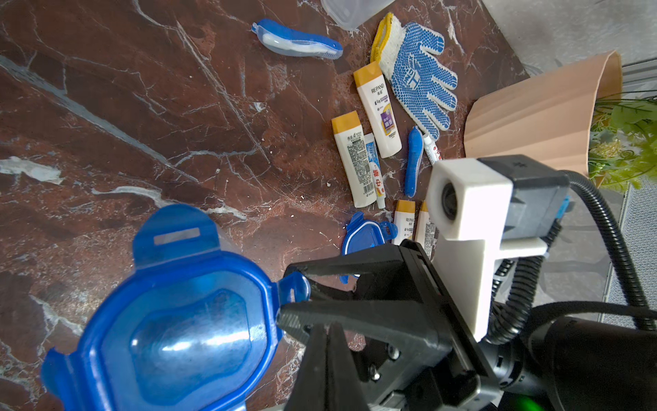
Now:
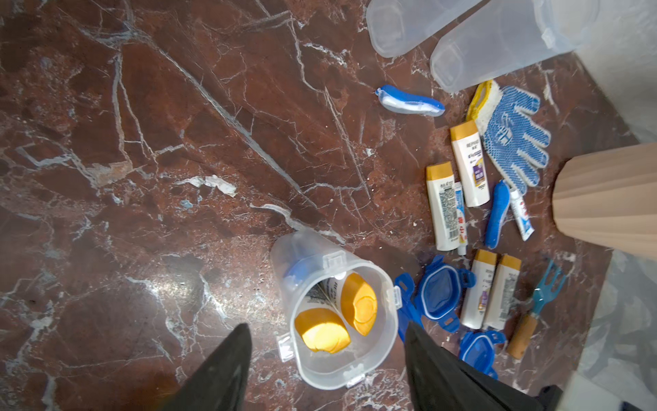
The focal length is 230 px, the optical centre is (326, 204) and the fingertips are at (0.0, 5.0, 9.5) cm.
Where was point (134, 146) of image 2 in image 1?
out of view
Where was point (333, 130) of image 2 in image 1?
[202, 81]
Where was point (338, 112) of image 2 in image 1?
[204, 57]
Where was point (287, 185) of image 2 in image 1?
[148, 158]
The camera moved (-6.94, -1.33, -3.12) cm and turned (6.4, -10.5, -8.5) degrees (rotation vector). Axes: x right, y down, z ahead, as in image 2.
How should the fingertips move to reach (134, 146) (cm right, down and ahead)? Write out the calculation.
In image 1: out of view, so can't triangulate
Depth ≈ 21.3 cm
Right of the camera ≈ -17.8 cm
Down from the camera ≈ -5.0 cm
Offset = (right, down, depth) - fingertips = (-17.8, -5.0, 21.3) - (0.0, 5.0, 9.5) = (-17.8, -10.0, 11.8) cm
Is that point where the fingertips would close? no
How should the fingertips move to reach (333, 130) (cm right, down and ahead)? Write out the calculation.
In image 1: (202, 81)
Lens distortion: small
Corrected for the turn = (202, 81) rotated by (-6.4, 10.5, 8.5) degrees = (272, 107)
Parallax in x = 272 - 333 = -61 px
Pixels from centre = 272 - 326 = -54 px
Depth = (focal length × move right - pixels from centre × move ahead) / parallax = (230 × (-6.94) - (-54) × (-3.12)) / (-61) = (-1596.2 - 168.48) / (-61) = -1764.68 / (-61) = 28.9 cm
Right of the camera ≈ 0.9 cm
Down from the camera ≈ -8.8 cm
Offset = (right, down, depth) - fingertips = (0.9, -8.8, 28.9) - (0.0, 5.0, 9.5) = (0.9, -13.8, 19.4) cm
Is that point where the fingertips would close? no
